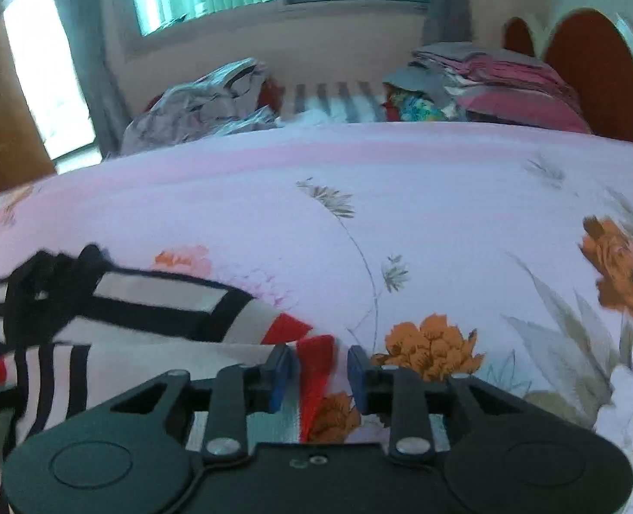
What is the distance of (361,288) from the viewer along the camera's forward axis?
188 millimetres

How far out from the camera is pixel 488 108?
63.6cm

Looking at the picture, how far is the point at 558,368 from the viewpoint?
5.23 inches

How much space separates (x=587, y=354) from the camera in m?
0.133

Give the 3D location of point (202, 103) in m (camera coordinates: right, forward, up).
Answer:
(-0.430, 1.070, 0.585)

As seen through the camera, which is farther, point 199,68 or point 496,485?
point 199,68

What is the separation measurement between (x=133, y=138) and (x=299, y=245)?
3.553ft

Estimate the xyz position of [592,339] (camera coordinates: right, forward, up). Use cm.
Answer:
(17.0, 13.8, -4.7)

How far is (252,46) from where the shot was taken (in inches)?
53.55

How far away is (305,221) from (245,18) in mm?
1607

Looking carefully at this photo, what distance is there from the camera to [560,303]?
0.526 ft

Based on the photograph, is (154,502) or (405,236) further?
(405,236)

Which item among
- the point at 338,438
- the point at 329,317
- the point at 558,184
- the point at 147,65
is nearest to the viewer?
the point at 338,438

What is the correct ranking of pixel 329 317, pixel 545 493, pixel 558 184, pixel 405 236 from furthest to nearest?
pixel 558 184
pixel 405 236
pixel 329 317
pixel 545 493

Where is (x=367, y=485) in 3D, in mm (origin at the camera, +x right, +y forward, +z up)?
(9, 44, -38)

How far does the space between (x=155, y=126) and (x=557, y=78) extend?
4.384 ft

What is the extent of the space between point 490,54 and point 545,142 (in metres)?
0.657

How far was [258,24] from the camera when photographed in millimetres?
1289

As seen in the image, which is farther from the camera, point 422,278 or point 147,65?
point 147,65

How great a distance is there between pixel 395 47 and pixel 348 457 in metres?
1.769

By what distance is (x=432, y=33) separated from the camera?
126.1cm

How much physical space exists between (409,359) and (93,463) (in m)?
0.145

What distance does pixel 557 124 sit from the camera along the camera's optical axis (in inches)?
24.28
